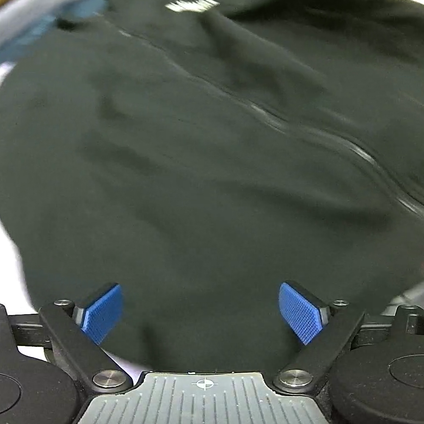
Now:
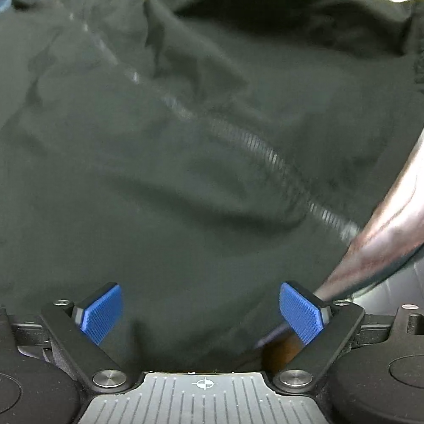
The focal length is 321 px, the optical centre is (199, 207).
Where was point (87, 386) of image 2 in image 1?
on the gripper
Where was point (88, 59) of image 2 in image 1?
[158, 75]
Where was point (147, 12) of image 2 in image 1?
[207, 26]
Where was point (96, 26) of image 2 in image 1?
[156, 41]
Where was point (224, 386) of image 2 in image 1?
on the gripper
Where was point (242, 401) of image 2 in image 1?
on the gripper
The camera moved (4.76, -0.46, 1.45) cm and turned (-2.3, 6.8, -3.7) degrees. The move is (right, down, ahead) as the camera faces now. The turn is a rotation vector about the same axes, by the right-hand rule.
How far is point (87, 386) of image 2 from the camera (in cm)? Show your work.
Match in image 1: it moves with the camera, so can't triangulate
Depth by eye ≈ 6.0 cm
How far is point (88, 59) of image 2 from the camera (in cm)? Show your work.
Match in image 1: (158, 75)
Lens distortion: too large to triangulate
Depth by eye ≈ 31.8 cm
